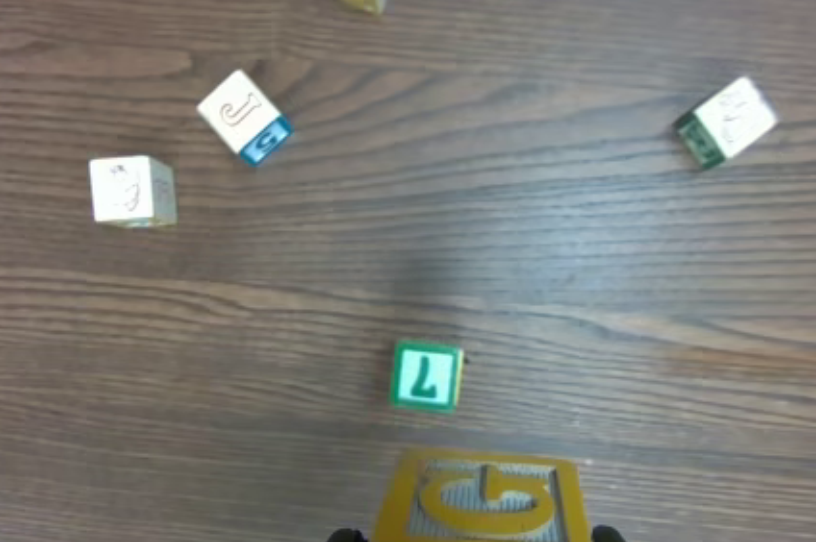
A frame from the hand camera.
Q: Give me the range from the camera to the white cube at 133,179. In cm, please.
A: 30.6 cm
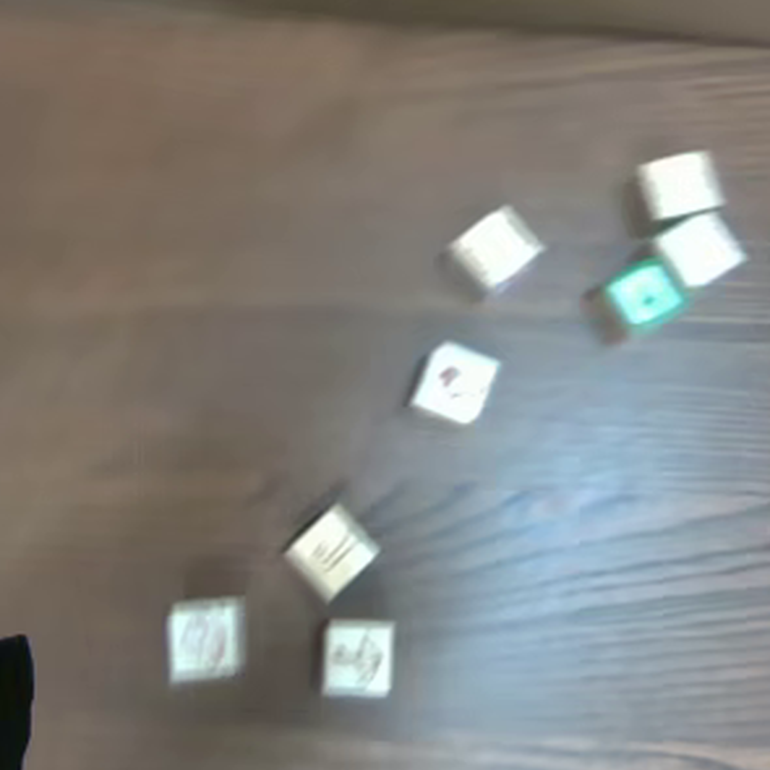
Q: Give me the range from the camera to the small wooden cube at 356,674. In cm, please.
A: 38.2 cm
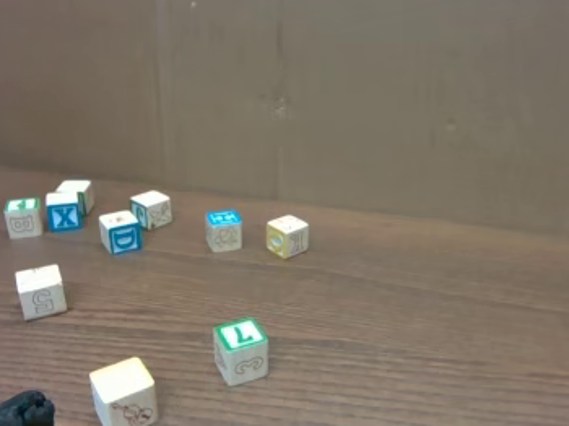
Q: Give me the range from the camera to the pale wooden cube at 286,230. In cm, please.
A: 50.8 cm
